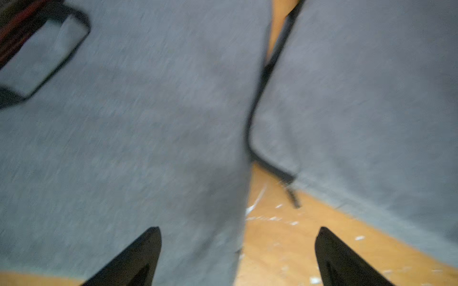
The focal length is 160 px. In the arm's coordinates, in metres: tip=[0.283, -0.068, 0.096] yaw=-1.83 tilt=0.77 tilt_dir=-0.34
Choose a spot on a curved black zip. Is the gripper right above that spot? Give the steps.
Curved black zip: at (287, 177)
Going straight down, the gripper lands at: (228, 222)
Offset right in the image ≈ 0.059 m
Offset up in the image ≈ 0.036 m
Image right, in the arm's axes = (cos(yaw), sin(yaw)) = (cos(-1.83), sin(-1.83)) = (-0.256, -0.967)
Image up, in the arm's axes = (-sin(yaw), cos(yaw)) = (0.967, -0.256)
Move = offset right × image right + offset up × image up = 0.059 × (-0.256, -0.967) + 0.036 × (0.967, -0.256) = (0.020, -0.066) m
Goal = tip + move = (0.283, -0.068) + (0.020, -0.066) = (0.303, -0.134) m
Distance to move = √(0.020² + (-0.066)²) = 0.069 m
Lined up (within 0.02 m)? 0.069 ≥ 0.02, so no
